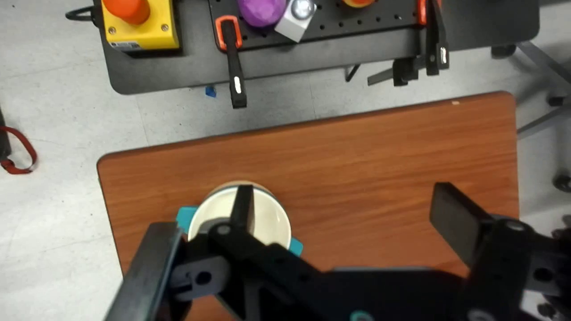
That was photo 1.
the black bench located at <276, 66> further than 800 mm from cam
no
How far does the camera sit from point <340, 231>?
478 mm
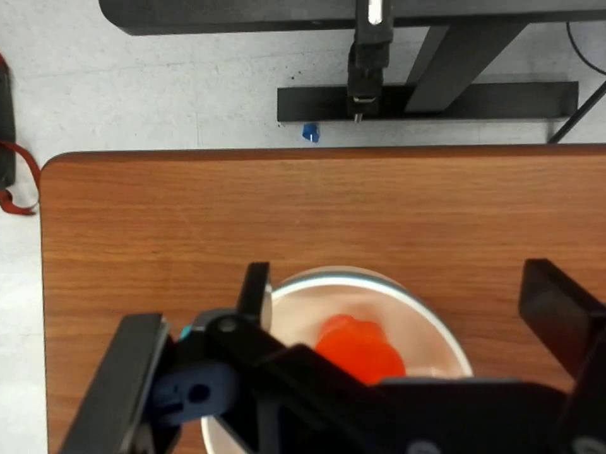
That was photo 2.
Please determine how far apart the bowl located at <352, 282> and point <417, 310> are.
31 mm
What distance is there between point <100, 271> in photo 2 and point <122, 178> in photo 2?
58 mm
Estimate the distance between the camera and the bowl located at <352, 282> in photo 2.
202 mm
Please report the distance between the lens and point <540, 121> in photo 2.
917 mm
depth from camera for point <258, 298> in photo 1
95 mm
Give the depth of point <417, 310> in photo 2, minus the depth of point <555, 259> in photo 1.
92 mm
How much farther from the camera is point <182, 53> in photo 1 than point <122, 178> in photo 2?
148 mm
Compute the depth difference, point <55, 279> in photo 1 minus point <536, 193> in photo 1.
-188 mm
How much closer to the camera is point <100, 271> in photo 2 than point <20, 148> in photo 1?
796 mm
